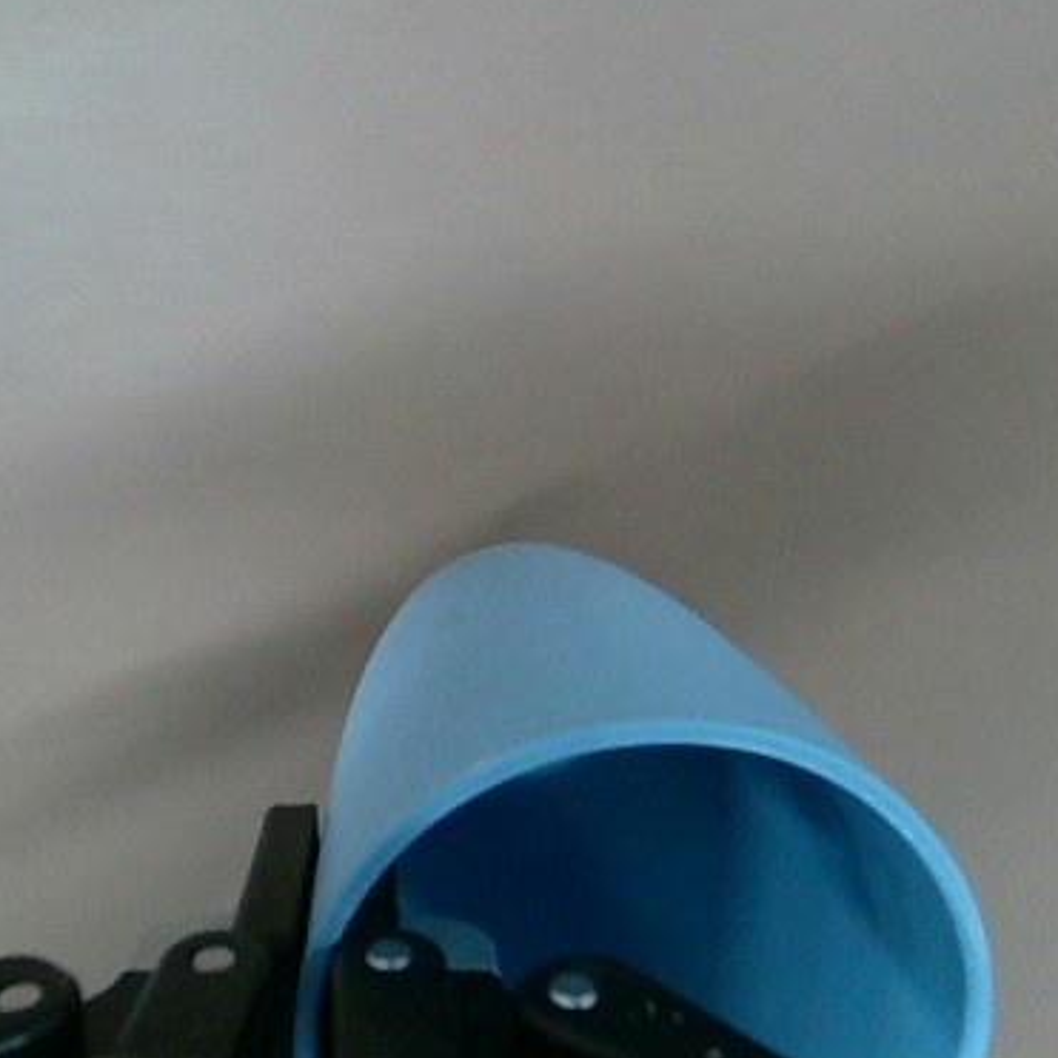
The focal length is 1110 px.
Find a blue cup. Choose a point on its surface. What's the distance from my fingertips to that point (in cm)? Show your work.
Where the fingertips would meet: at (327, 872), depth: about 16.4 cm
Blue cup: at (791, 905), depth: about 17.5 cm
Ahead = object depth - fingertip depth = 17.5 - 16.4 = 1.1 cm
Right of the fingertips: about 7.3 cm
Down from the fingertips: about 1.0 cm
Total distance = sqrt(ahead^2 + right^2 + down^2) = sqrt(1.1^2 + 7.3^2 + 1.0^2) = 7.4 cm
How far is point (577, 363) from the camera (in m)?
0.303
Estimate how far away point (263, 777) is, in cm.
31.2
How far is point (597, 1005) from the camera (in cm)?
10.6
